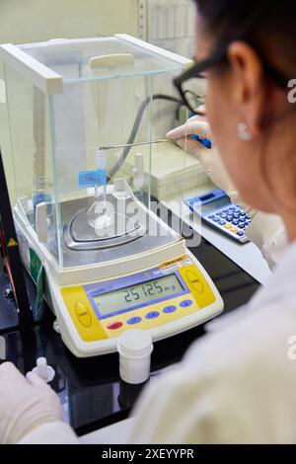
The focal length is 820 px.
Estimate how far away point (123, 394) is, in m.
1.045
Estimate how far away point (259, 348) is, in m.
0.764
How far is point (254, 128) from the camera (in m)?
0.777
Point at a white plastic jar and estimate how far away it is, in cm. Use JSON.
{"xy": [134, 355], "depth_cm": 102.9}
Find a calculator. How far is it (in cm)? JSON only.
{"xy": [221, 214], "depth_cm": 145.1}
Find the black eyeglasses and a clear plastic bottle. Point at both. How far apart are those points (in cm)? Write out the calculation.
Black eyeglasses: pixel (198, 76), depth ~ 80.1 cm
Clear plastic bottle: pixel (100, 201), depth ~ 124.0 cm
Difference across the image ~ 16.2 cm
Depth difference = 124.0 - 80.1 = 43.9 cm
Straight-line distance = sqrt(difference across the image**2 + depth difference**2) = sqrt(16.2**2 + 43.9**2) = 46.8 cm
